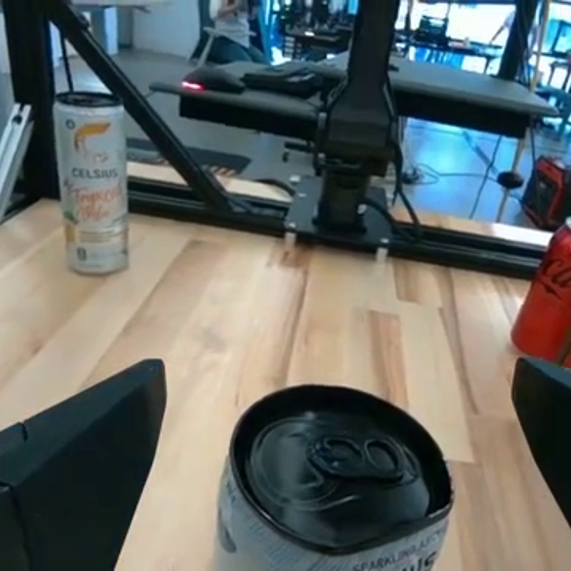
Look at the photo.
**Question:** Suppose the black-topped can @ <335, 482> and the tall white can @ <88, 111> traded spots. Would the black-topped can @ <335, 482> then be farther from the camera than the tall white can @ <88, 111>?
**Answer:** yes

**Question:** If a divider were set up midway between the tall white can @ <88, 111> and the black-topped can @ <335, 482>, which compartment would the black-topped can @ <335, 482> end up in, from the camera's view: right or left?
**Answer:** right

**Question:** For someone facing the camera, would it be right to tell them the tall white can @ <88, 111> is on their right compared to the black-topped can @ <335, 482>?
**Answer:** yes

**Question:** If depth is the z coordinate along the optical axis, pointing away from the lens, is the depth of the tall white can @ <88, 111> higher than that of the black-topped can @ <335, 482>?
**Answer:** yes

